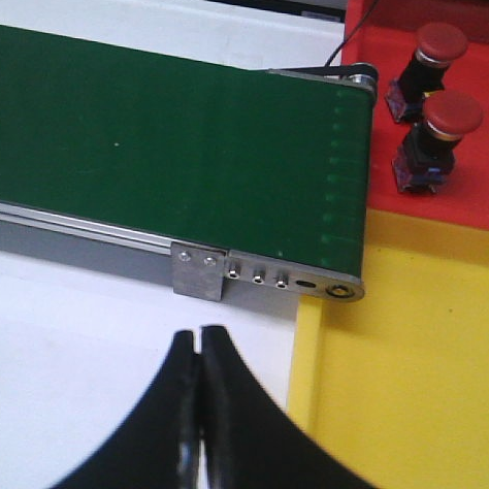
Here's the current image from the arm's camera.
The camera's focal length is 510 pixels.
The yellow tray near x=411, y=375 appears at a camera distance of 32.6 centimetres.
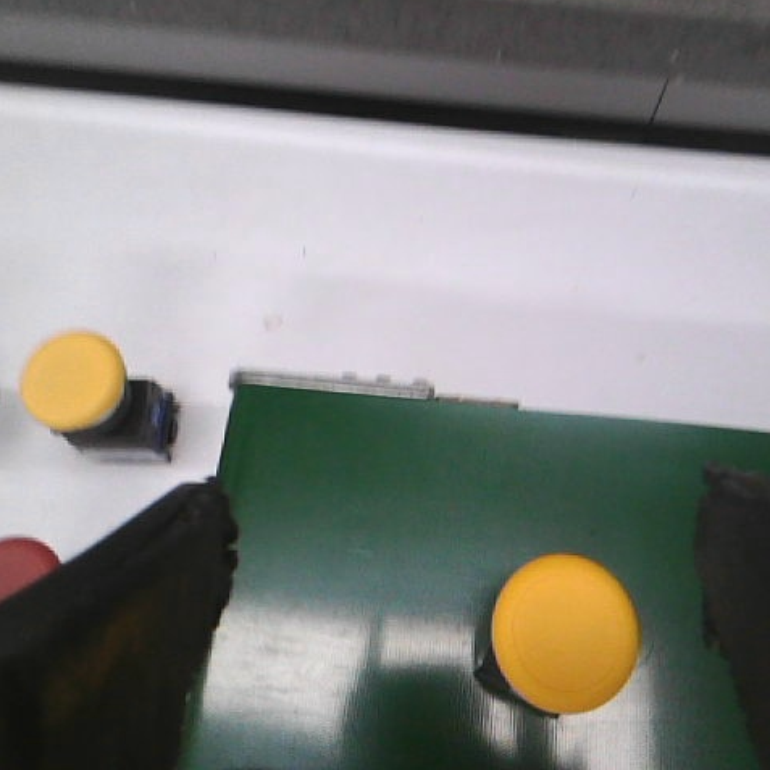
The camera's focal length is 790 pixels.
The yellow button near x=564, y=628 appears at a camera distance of 20.0 centimetres.
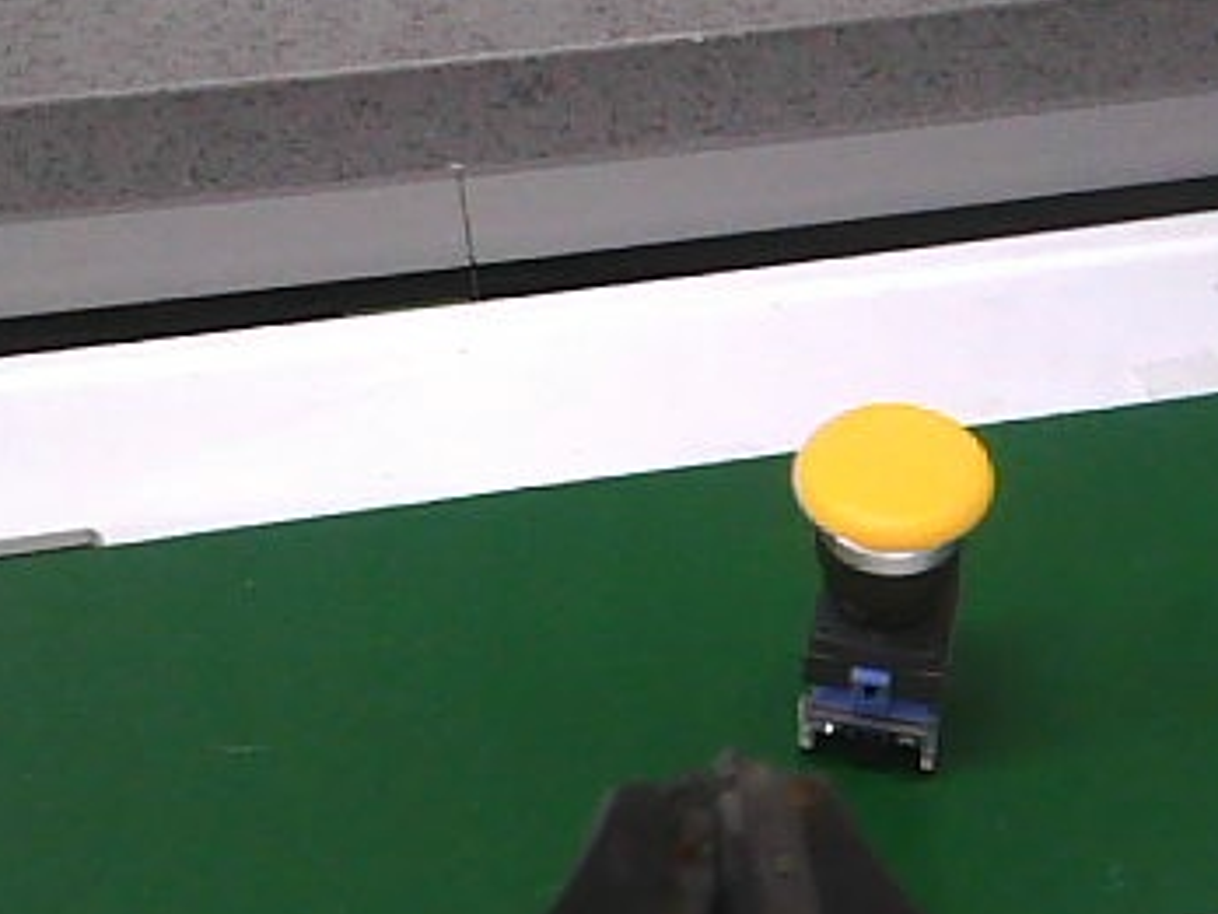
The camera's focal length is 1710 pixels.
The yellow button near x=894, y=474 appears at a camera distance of 31.6 centimetres.
